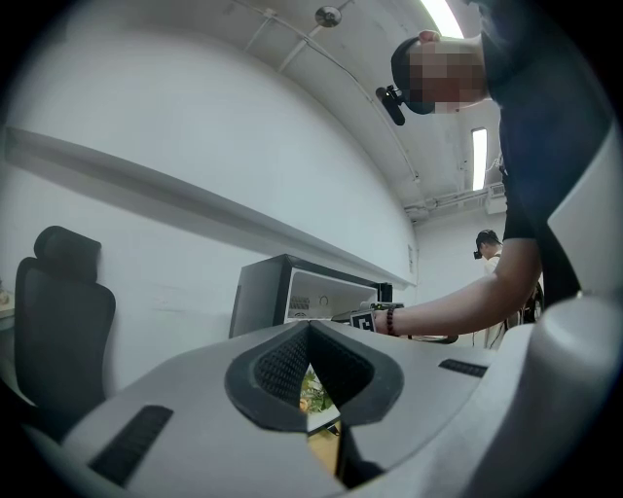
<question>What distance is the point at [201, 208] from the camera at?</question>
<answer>59.0cm, roughly.</answer>
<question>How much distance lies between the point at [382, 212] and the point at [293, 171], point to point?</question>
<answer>About 134.6cm.</answer>
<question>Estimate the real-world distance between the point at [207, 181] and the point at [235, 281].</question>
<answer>~46.4cm</answer>
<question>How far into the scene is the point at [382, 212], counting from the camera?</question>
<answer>The camera is 171.4cm from the point at [382, 212].</answer>
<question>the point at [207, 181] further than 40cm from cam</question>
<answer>yes</answer>
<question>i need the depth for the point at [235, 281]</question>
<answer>65.1cm or so.</answer>
